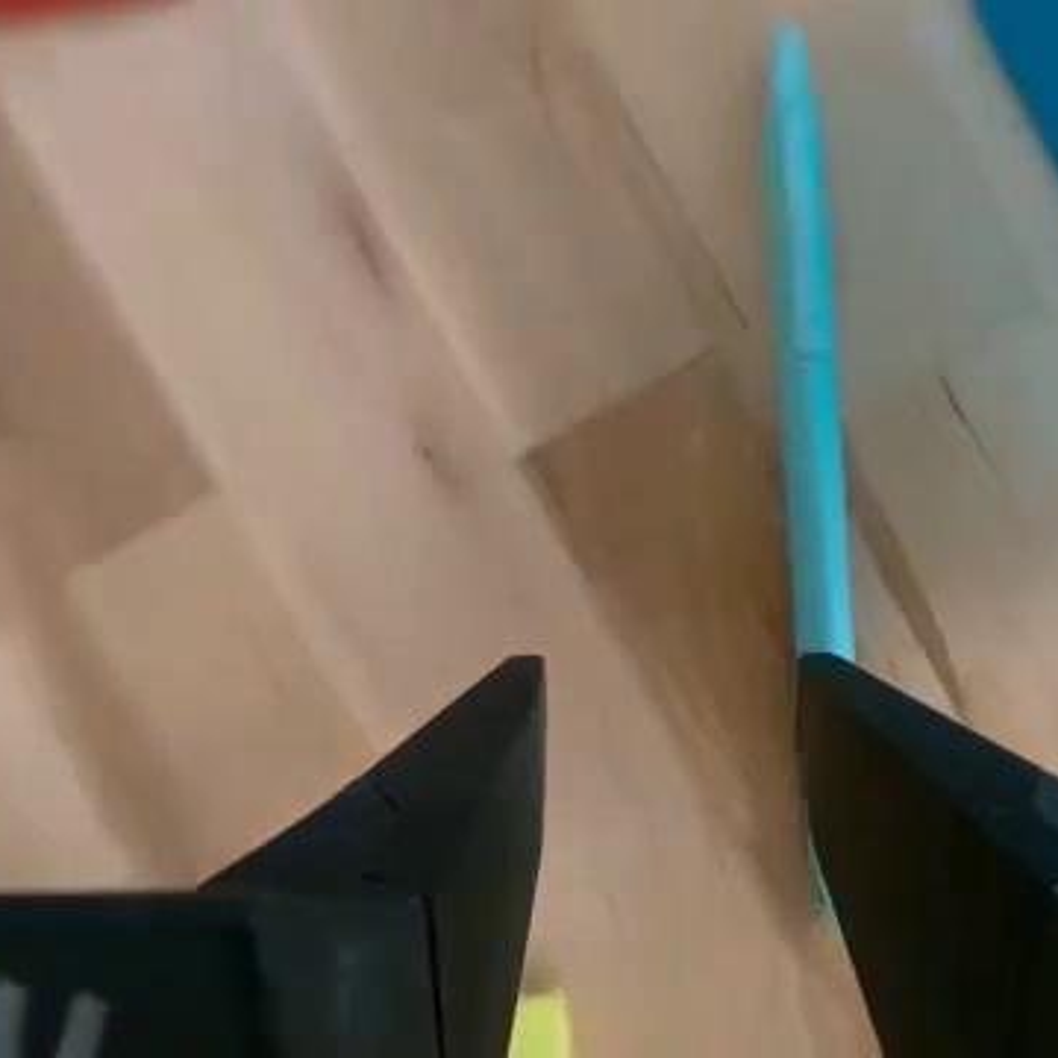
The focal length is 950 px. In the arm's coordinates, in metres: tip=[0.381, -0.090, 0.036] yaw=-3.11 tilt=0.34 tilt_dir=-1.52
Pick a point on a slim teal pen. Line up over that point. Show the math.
Slim teal pen: at (806, 374)
Where the gripper would land: (658, 644)
Gap right in the picture ≈ 0.022 m
Gap up in the picture ≈ 0.041 m
Picture right, in the arm's axes = (cos(yaw), sin(yaw)) = (cos(-3.11), sin(-3.11)) = (-1.000, -0.032)
Picture up, in the arm's axes = (-sin(yaw), cos(yaw)) = (0.032, -1.000)
Move = gap right × picture right + gap up × picture up = 0.022 × (-1.000, -0.032) + 0.041 × (0.032, -1.000) = (-0.021, -0.042) m
Target = tip + move = (0.381, -0.090) + (-0.021, -0.042) = (0.360, -0.132) m
Length of the move = √((-0.021)² + (-0.042)²) = 0.047 m
Already lined up (within 0.02 m)? 0.047 ≥ 0.02, so no
